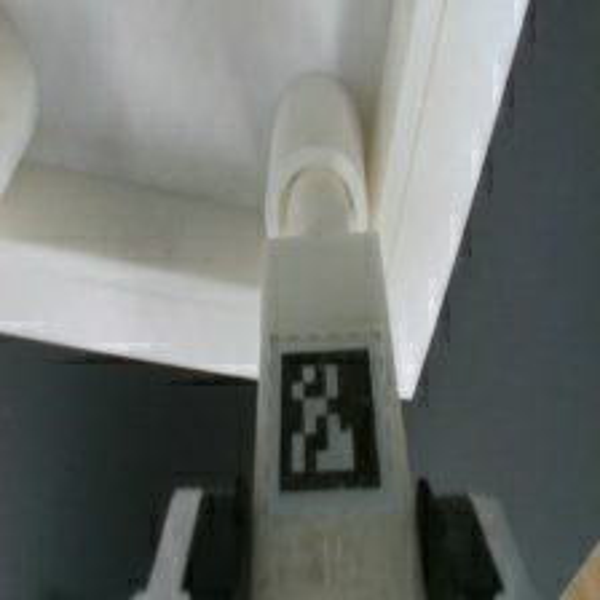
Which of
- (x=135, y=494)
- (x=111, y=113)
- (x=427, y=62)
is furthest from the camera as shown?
(x=135, y=494)

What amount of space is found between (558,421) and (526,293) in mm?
61

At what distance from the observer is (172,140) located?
0.157 meters

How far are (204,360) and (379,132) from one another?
0.081 m

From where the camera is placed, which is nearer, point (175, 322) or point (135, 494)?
point (175, 322)

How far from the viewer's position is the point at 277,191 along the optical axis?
5.23 inches

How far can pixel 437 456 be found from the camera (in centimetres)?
23.4

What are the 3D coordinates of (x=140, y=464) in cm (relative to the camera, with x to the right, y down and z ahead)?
(-9.3, 5.4, 24.1)

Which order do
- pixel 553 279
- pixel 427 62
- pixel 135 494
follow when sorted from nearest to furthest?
pixel 427 62, pixel 553 279, pixel 135 494

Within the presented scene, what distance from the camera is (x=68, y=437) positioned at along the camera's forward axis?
0.761 feet

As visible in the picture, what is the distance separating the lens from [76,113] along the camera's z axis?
0.503 ft

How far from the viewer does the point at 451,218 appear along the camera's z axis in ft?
0.446

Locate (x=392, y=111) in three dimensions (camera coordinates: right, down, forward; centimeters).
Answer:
(2.6, -3.1, 12.6)

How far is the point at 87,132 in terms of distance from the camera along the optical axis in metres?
0.156

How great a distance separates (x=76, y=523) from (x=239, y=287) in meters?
0.186

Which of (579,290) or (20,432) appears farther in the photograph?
(20,432)

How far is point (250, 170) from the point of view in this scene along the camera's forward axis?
0.161 meters

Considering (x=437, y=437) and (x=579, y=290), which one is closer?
(x=579, y=290)

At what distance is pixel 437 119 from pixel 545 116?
0.058 meters

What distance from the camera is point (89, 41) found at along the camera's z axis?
0.143m

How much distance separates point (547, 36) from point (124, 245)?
0.495ft

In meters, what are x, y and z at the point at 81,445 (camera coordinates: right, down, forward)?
(-0.123, 0.047, 0.235)

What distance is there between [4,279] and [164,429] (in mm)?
94
